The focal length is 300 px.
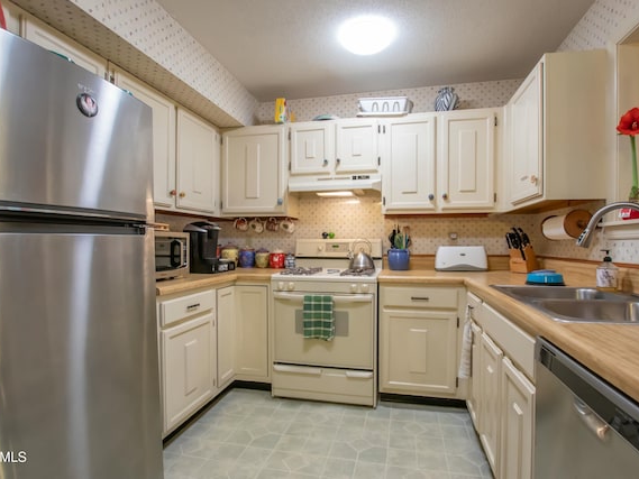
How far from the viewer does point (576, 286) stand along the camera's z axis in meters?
1.49

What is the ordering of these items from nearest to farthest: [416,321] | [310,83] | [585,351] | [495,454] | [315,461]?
[585,351] < [495,454] < [315,461] < [416,321] < [310,83]

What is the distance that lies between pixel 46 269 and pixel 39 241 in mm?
76

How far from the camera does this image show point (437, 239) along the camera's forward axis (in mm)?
2516

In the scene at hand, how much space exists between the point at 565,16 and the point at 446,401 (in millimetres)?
2423

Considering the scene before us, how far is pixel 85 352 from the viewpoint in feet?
3.05

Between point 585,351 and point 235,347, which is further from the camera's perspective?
point 235,347

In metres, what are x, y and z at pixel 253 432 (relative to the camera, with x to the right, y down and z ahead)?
(-0.38, 1.10, 1.75)

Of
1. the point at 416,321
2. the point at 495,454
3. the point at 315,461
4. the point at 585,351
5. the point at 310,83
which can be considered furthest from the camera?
the point at 310,83

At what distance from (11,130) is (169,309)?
1044 millimetres

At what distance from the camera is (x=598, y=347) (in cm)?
64

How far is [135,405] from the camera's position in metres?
1.13

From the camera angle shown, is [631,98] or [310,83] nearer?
[631,98]

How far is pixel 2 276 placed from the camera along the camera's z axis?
0.74 metres

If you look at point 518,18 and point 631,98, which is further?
point 518,18

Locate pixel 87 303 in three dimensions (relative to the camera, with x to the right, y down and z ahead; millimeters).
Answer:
(-695, 192, 931)

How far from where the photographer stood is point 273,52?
6.86 ft

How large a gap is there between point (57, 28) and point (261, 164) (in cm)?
139

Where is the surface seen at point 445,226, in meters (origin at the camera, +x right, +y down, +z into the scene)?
(1.05, -0.11, 2.51)

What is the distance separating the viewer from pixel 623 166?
1402 millimetres

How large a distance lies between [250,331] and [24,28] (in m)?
1.90

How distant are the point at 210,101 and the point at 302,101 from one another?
3.14ft

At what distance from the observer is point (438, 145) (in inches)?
88.6
